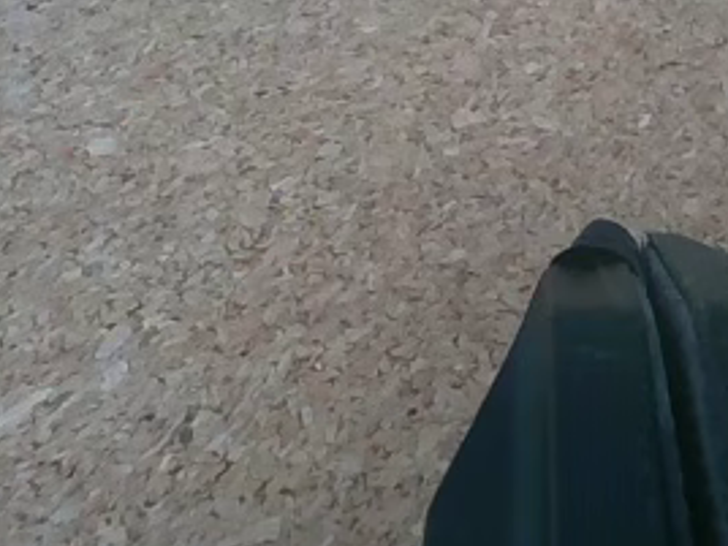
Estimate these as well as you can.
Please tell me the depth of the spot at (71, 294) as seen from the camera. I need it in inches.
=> From the lens, the spot at (71, 294) is about 5 in away.
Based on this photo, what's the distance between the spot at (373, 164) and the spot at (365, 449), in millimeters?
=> The segment joining the spot at (373, 164) and the spot at (365, 449) has a length of 37 mm.
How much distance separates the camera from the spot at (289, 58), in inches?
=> The distance between the lens and the spot at (289, 58) is 6 in.
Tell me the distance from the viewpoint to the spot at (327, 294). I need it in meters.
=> Along the camera's viewing axis, the spot at (327, 294) is 0.12 m out.
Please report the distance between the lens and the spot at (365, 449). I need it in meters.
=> Looking through the camera, the spot at (365, 449) is about 0.10 m away.
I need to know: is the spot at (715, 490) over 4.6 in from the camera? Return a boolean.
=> False
